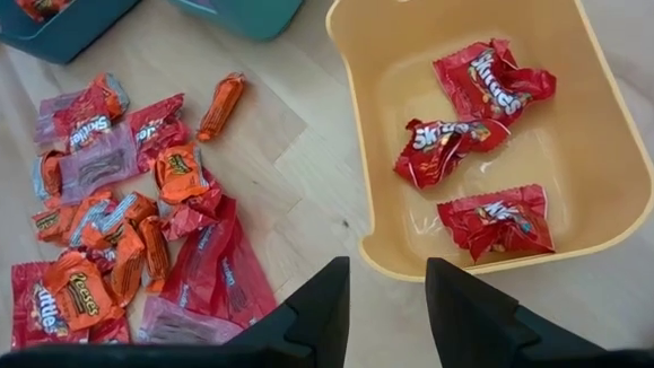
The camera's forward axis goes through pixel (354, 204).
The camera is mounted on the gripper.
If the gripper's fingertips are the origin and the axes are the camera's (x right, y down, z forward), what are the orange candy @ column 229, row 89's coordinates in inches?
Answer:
(-5.1, -5.1, 9.3)
